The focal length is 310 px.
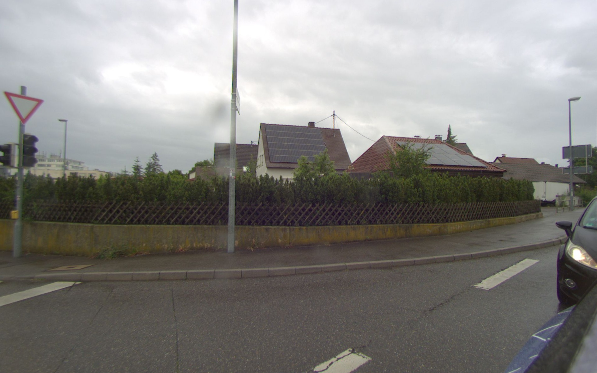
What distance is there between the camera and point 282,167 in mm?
30120

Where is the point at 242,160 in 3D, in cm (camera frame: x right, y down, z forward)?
(-859, -357, 5140)

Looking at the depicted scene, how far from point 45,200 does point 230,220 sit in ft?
19.0

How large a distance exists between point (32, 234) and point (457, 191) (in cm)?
1293

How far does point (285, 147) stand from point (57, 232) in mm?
24890

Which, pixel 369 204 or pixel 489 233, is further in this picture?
pixel 489 233

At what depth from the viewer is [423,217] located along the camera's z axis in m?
9.11

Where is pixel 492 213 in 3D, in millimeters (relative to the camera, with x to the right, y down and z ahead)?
(7323, 1072, 11387)

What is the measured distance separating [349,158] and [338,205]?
25.3 metres

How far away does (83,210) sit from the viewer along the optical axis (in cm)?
802

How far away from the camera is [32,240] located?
843 cm

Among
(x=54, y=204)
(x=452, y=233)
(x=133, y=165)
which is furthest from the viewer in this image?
(x=133, y=165)

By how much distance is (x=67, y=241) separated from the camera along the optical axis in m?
8.03

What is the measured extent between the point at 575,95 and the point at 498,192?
1725cm

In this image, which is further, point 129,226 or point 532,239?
point 532,239

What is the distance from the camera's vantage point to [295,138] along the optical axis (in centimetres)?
3318

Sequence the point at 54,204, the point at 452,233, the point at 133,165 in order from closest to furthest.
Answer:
1. the point at 54,204
2. the point at 452,233
3. the point at 133,165

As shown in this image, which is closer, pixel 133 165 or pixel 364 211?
pixel 364 211

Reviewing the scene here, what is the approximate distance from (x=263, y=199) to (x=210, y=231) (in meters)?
1.55

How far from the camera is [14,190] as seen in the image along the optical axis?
8545 millimetres

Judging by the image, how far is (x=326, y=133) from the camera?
1380 inches

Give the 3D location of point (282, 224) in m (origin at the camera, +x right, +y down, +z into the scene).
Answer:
(-0.31, 1.04, 7.96)

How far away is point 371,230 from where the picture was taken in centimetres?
845
